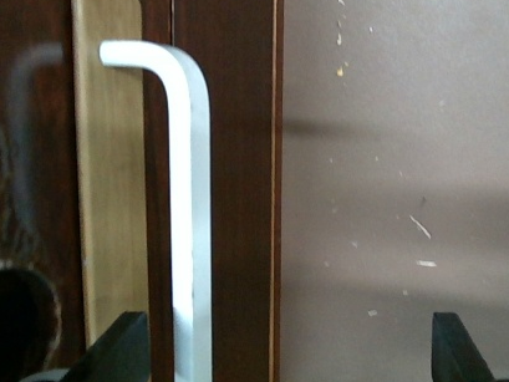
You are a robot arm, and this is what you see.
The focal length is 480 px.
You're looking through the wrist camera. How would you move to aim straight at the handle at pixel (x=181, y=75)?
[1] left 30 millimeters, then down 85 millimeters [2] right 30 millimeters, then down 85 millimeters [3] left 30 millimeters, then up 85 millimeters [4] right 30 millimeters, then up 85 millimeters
3
